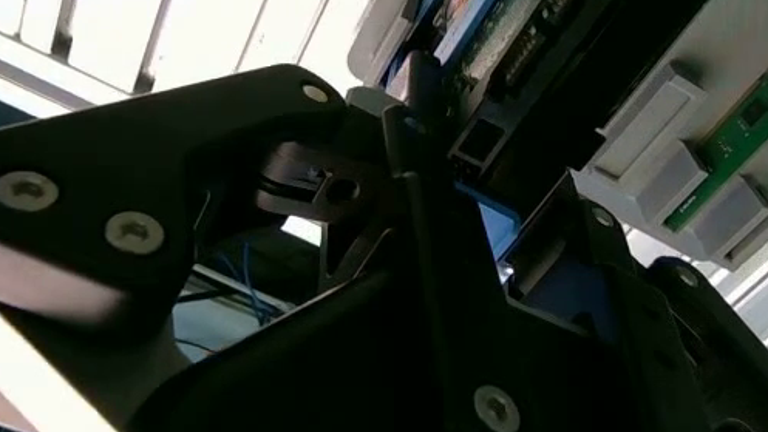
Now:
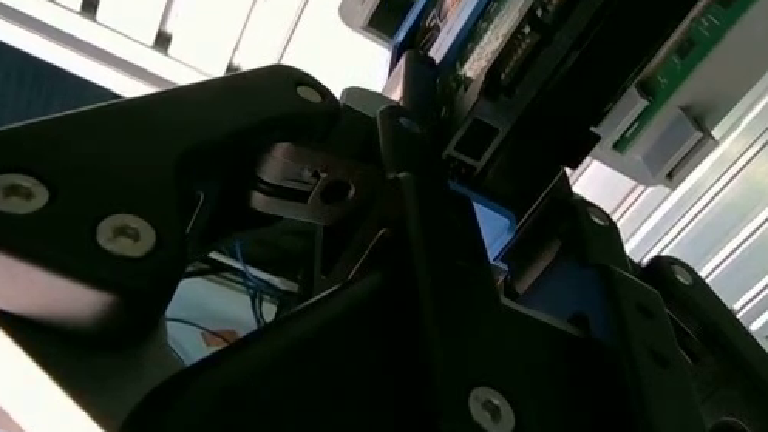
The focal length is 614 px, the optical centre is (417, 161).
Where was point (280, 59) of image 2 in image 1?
hidden
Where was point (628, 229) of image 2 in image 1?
hidden
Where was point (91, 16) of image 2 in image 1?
[63, 58]
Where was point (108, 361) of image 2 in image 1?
on the gripper
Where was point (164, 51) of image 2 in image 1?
hidden
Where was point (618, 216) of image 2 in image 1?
hidden
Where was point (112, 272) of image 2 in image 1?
on the gripper
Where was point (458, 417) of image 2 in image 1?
on the gripper
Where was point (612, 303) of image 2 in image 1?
on the gripper
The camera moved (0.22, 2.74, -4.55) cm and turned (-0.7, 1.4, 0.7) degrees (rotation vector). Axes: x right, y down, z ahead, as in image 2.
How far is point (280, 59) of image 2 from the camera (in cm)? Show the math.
Match in image 1: hidden, so can't triangulate
Depth ~ 32.9 cm
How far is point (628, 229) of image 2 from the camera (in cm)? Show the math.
Match in image 1: hidden, so can't triangulate
Depth ~ 37.6 cm
